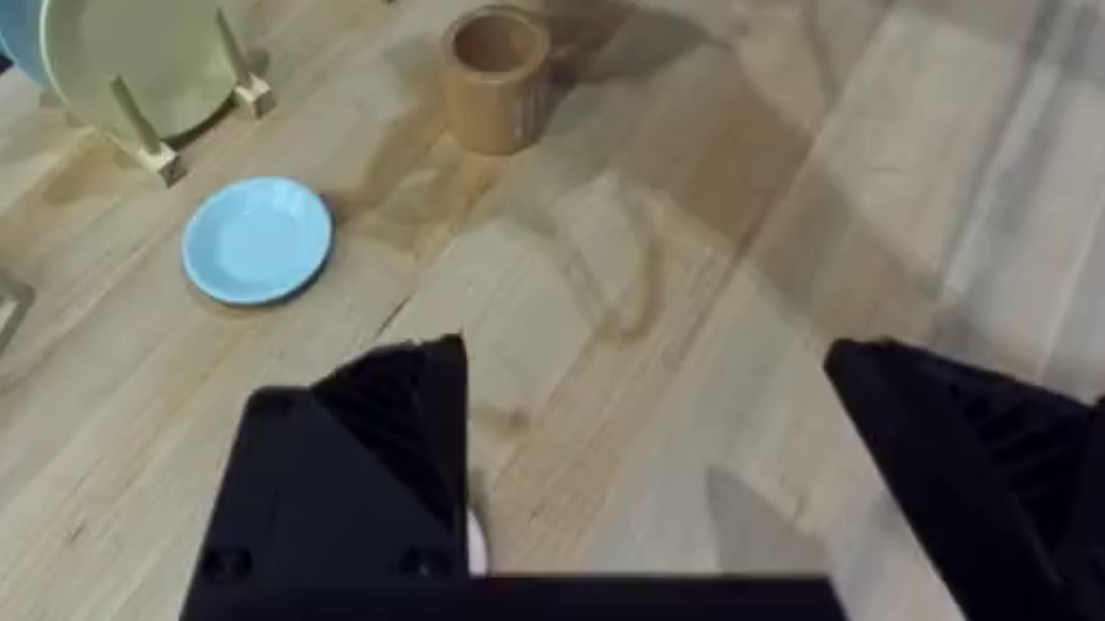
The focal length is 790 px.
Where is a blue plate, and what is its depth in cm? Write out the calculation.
Pixel: (260, 232)
Endpoints: (184, 240), (330, 240)
Span in pixels = 330 − 184 = 146 px
True span ≈ 7.8 cm
Depth = focal length × true span ÷ span in pixels = 790 × 7.8 ÷ 146 = 42.2 cm
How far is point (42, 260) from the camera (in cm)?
43.5
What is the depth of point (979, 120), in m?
0.45
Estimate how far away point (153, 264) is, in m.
0.43
